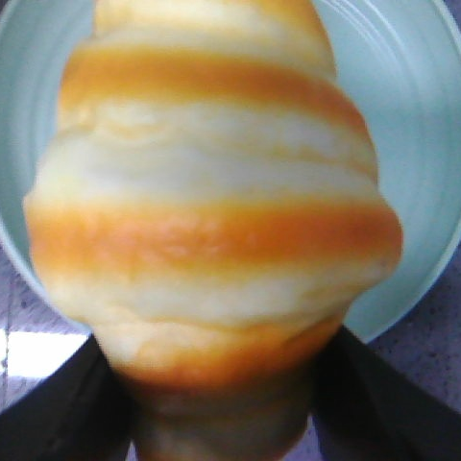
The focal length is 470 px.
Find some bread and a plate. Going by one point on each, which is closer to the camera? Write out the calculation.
Bread: at (212, 223), depth ≈ 7.5 cm
Plate: at (404, 64), depth ≈ 20.0 cm
Depths: 7.5 < 20.0
Answer: bread
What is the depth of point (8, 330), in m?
0.21
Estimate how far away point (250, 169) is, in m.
0.08
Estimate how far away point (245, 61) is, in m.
0.09
